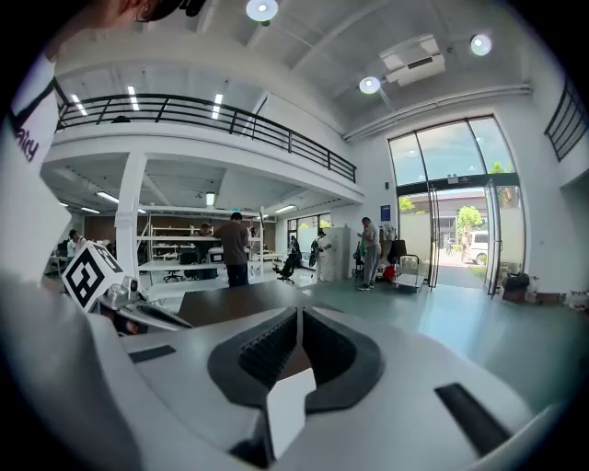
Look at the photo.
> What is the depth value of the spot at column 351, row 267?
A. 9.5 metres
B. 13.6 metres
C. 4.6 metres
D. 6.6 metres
C
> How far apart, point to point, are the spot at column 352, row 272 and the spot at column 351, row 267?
0.2 metres
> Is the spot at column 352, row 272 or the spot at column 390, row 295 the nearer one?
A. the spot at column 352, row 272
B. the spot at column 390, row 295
B
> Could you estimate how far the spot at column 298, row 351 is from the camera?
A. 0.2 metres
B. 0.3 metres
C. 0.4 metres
C
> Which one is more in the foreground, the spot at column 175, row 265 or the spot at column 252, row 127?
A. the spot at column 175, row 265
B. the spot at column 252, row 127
A
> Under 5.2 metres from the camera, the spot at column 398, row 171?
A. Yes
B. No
A
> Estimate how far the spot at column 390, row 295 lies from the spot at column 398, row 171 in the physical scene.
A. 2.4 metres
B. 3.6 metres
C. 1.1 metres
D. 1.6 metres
B
